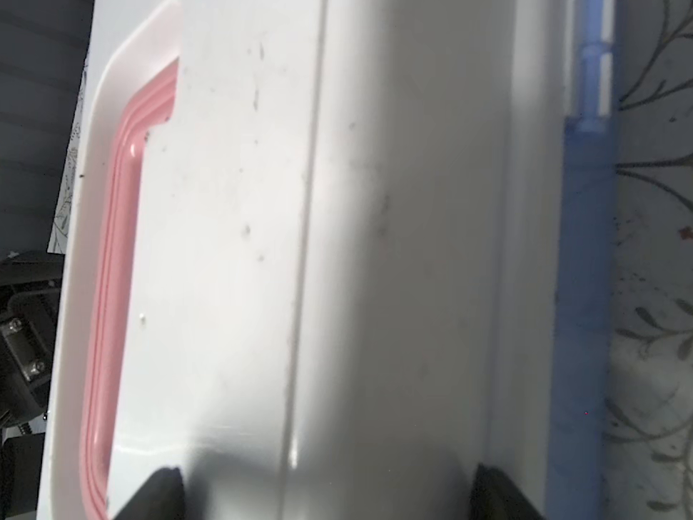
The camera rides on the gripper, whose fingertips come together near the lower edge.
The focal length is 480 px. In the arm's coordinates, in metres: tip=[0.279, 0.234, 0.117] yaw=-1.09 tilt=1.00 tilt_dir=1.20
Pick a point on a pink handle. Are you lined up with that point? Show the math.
Pink handle: at (148, 111)
Where the gripper would land if lowered vertically: (325, 495)
Offset right in the picture ≈ -0.054 m
Offset up in the picture ≈ 0.088 m
Picture right, in the arm's axes = (cos(yaw), sin(yaw)) = (cos(-1.09), sin(-1.09)) = (0.462, -0.887)
Picture up, in the arm's axes = (-sin(yaw), cos(yaw)) = (0.887, 0.462)
Move = offset right × picture right + offset up × picture up = -0.054 × (0.462, -0.887) + 0.088 × (0.887, 0.462) = (0.053, 0.089) m
Target = tip + move = (0.279, 0.234) + (0.053, 0.089) = (0.332, 0.323) m
Length of the move = √(0.053² + 0.089²) = 0.104 m
Lined up (within 0.02 m)? 0.104 ≥ 0.02, so no
